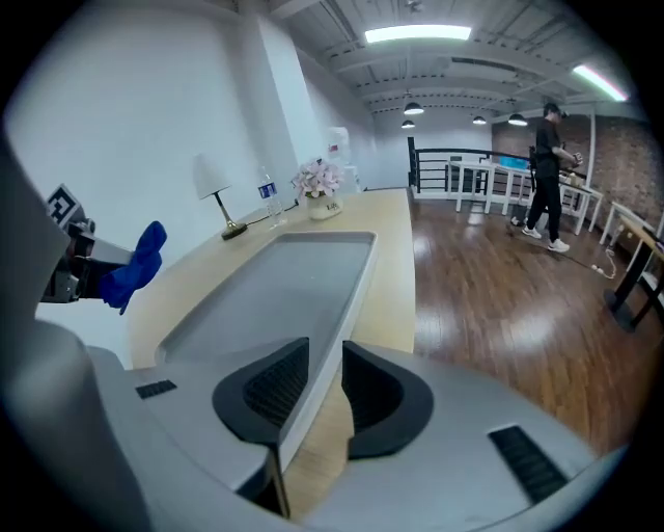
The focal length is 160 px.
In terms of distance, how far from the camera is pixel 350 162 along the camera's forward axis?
5.497 ft

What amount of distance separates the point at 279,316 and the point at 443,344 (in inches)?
39.23

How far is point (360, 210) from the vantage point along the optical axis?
0.529 meters

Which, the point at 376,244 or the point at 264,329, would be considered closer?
the point at 264,329

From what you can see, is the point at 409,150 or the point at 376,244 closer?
the point at 376,244

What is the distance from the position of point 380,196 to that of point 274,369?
70.1 centimetres

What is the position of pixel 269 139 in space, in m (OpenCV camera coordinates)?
(-0.476, -0.997, 1.021)

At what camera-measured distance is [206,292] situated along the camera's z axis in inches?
12.54

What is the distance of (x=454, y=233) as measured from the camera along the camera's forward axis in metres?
1.585

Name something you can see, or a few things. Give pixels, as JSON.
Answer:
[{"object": "person", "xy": [545, 171]}]

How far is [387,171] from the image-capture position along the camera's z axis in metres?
3.963

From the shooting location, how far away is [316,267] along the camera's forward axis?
278 mm

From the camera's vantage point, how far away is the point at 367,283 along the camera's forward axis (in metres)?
0.221

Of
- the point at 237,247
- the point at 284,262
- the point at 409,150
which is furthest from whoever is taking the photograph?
the point at 409,150

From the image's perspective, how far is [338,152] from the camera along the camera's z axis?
5.009 feet

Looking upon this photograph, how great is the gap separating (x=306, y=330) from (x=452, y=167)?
362.7 cm

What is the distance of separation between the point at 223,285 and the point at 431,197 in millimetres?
3575

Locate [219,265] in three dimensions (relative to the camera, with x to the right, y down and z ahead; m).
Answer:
(-0.337, 0.006, 0.428)
